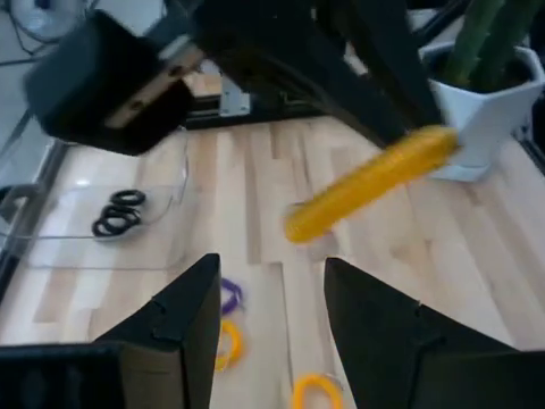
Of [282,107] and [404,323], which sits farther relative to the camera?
[282,107]

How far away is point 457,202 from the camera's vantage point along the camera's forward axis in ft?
1.67

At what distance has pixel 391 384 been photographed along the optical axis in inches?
2.77

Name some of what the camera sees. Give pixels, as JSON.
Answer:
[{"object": "clear tray", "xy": [83, 243]}]

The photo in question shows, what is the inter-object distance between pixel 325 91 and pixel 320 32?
0.02m

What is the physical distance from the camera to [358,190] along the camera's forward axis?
11.3cm

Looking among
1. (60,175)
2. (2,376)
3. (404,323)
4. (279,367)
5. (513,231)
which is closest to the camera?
(2,376)

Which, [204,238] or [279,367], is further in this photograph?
[204,238]

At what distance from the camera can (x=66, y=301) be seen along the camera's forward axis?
44.2cm

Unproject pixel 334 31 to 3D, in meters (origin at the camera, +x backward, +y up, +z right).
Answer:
(-0.119, 0.055, 0.019)

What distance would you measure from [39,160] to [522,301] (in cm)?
70.7

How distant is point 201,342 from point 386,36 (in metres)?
0.10

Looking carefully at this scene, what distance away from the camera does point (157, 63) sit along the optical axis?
124 mm

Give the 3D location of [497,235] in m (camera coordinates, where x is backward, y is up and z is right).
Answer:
(-0.474, -0.039, 0.277)

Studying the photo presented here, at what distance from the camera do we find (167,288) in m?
0.08

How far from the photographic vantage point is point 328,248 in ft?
1.56

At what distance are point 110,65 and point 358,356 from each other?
0.11m

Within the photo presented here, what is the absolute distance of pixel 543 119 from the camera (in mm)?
668
